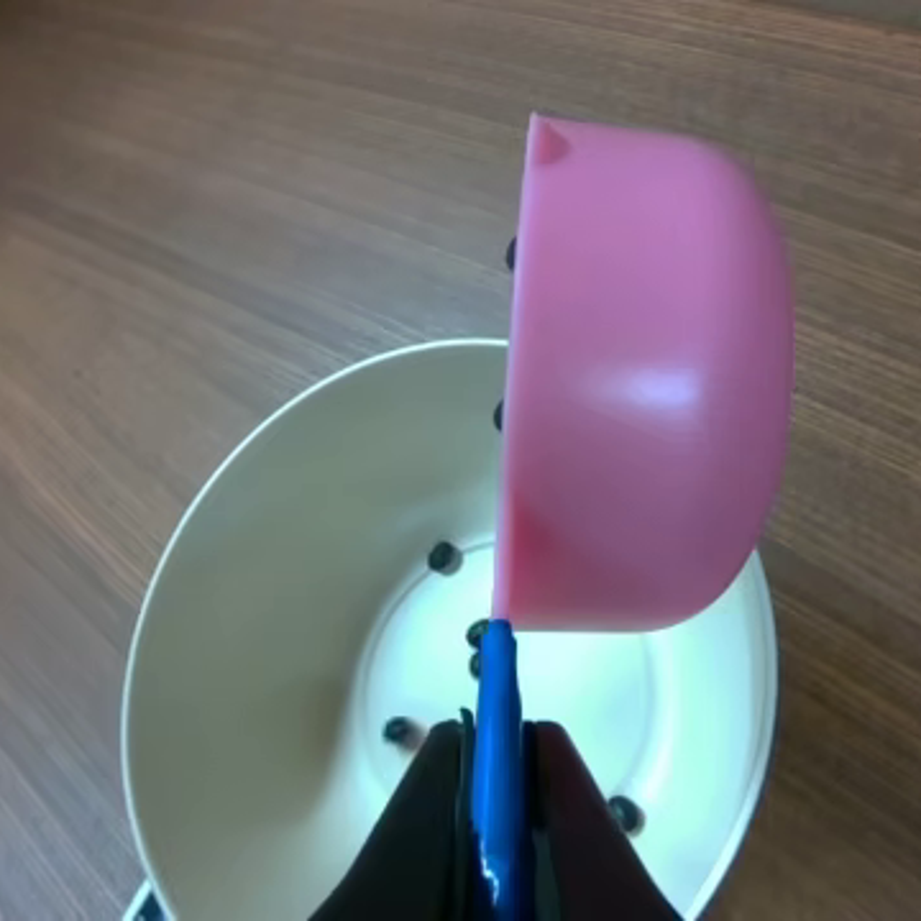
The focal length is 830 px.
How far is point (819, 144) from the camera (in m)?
0.33
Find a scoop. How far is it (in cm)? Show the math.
Location: (648, 387)
Opposite edges: (506, 370), (792, 390)
Apparent size = √((792 − 506)² + (390 − 370)²) = 287 px
Actual size ≈ 3.6 cm
Depth = focal length × actual size / apparent size = 830 × 3.6 / 287 = 10.4 cm
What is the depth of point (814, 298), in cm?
30.6
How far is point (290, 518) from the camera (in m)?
0.25
